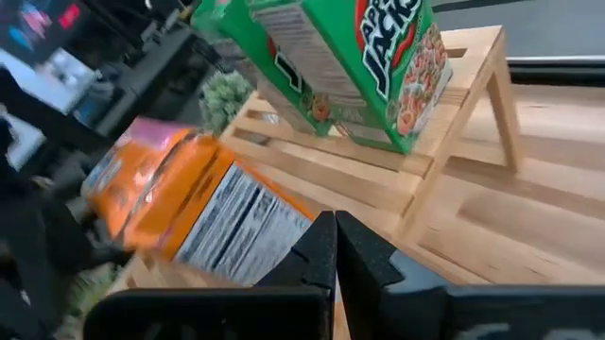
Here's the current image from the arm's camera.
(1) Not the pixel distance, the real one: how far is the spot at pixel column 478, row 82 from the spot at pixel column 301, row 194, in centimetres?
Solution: 14.5 cm
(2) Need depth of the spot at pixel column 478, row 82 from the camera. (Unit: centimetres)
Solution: 20.4 cm
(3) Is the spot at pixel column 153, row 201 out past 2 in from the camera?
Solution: Yes
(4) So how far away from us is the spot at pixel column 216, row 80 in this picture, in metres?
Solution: 0.569 m
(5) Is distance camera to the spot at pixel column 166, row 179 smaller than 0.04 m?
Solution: No
